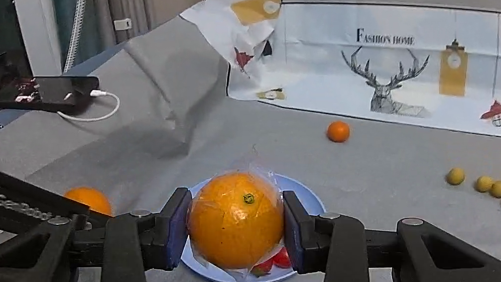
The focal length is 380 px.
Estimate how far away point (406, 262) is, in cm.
7.3
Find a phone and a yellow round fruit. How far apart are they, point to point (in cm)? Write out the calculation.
Phone: at (34, 93), depth: about 46.7 cm
Yellow round fruit: at (238, 211), depth: about 11.2 cm
Difference in the image plane: about 28.5 cm
Depth difference = 46.7 - 11.2 = 35.5 cm
Total distance = sqrt(difference in the image plane^2 + depth difference^2) = sqrt(28.5^2 + 35.5^2) = 45.5 cm
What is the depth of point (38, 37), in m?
1.109
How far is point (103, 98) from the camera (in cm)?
48.8
